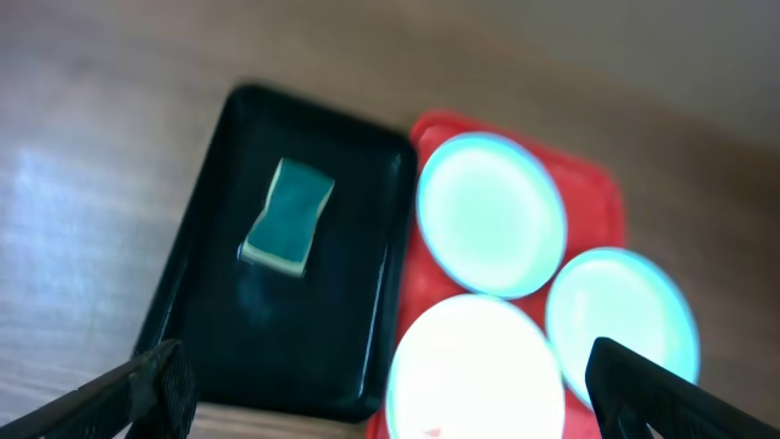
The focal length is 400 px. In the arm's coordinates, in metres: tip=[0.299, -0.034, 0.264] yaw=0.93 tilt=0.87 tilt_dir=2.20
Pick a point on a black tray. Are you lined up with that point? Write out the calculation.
Black tray: at (285, 335)
Where the gripper would land if lowered vertically: (281, 366)
Offset right in the picture ≈ 0.001 m
Offset up in the picture ≈ 0.025 m
Picture right, in the arm's axes = (cos(yaw), sin(yaw)) = (cos(0.93), sin(0.93)) = (0.598, 0.802)
Picture up, in the arm's axes = (-sin(yaw), cos(yaw)) = (-0.802, 0.598)
Move = offset right × picture right + offset up × picture up = 0.001 × (0.598, 0.802) + 0.025 × (-0.802, 0.598) = (-0.019, 0.016) m
New position = tip + move = (0.299, -0.034) + (-0.019, 0.016) = (0.280, -0.018) m
Distance to move = √((-0.019)² + 0.016²) = 0.025 m
Lined up (within 0.02 m)? 0.025 ≥ 0.02, so no
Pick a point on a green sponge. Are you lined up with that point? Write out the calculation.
Green sponge: at (277, 243)
Where the gripper would land if lowered vertically: (281, 366)
Offset right in the picture ≈ -0.016 m
Offset up in the picture ≈ 0.098 m
Picture right, in the arm's axes = (cos(yaw), sin(yaw)) = (cos(0.93), sin(0.93)) = (0.598, 0.802)
Picture up, in the arm's axes = (-sin(yaw), cos(yaw)) = (-0.802, 0.598)
Move = offset right × picture right + offset up × picture up = -0.016 × (0.598, 0.802) + 0.098 × (-0.802, 0.598) = (-0.088, 0.046) m
New position = tip + move = (0.299, -0.034) + (-0.088, 0.046) = (0.211, 0.012) m
Distance to move = √((-0.088)² + 0.046²) = 0.099 m
Lined up (within 0.02 m)? 0.099 ≥ 0.02, so no
